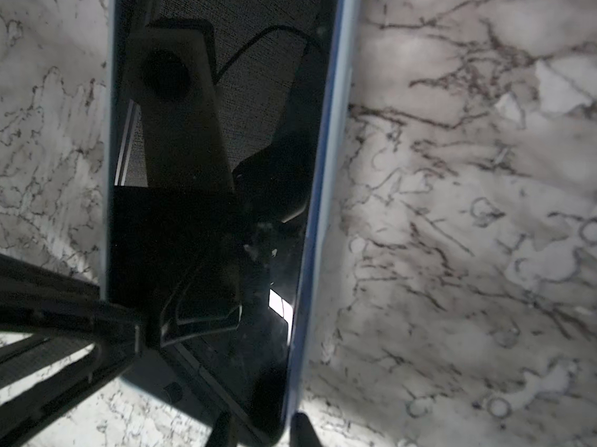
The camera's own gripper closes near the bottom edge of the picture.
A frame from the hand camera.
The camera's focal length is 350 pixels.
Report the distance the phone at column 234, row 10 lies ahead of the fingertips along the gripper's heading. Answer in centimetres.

5.3 cm in the pointing direction.

